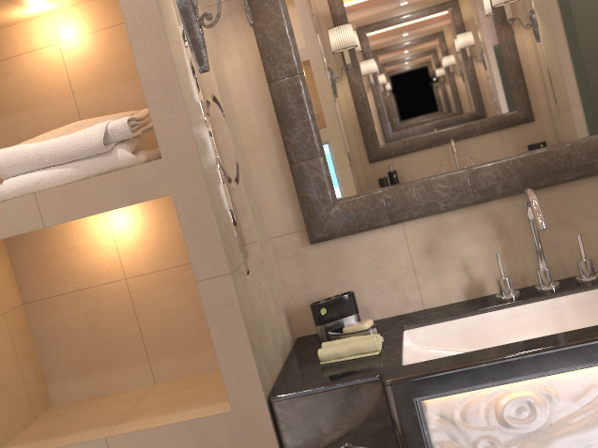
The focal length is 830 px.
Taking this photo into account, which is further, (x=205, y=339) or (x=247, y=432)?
(x=205, y=339)

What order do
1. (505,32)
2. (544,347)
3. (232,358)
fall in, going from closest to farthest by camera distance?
1. (544,347)
2. (232,358)
3. (505,32)

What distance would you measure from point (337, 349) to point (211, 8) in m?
0.95

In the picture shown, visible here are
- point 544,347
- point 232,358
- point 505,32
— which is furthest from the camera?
point 505,32

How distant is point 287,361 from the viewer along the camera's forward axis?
205 cm

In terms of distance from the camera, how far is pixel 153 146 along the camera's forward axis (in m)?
2.14

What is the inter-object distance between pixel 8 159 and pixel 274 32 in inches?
29.2

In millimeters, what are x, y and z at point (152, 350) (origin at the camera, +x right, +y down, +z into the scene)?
(-391, 339, 2210)

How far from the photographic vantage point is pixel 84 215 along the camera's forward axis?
1.79 m

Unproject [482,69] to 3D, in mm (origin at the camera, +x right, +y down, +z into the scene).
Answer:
(459, -388, 2105)

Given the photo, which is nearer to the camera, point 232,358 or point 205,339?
point 232,358

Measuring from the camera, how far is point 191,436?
5.99 feet

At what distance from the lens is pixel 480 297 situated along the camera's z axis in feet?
7.20

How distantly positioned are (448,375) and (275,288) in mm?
620

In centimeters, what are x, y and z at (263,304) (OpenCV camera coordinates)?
(-9, 19, 199)

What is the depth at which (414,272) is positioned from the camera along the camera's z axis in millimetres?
2213

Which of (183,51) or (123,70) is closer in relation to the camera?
(183,51)

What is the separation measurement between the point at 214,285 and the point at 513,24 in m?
1.00

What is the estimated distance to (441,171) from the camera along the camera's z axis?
215 cm

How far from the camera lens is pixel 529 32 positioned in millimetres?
2078

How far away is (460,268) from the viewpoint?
220cm

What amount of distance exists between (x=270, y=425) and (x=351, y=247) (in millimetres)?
602

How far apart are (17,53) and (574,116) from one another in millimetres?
1431
